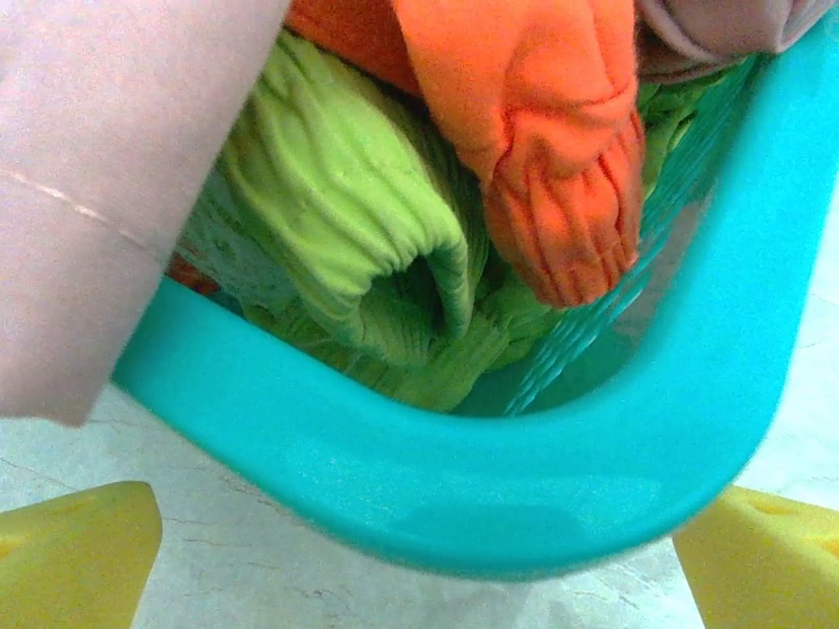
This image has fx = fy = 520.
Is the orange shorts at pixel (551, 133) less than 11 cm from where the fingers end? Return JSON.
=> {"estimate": true}
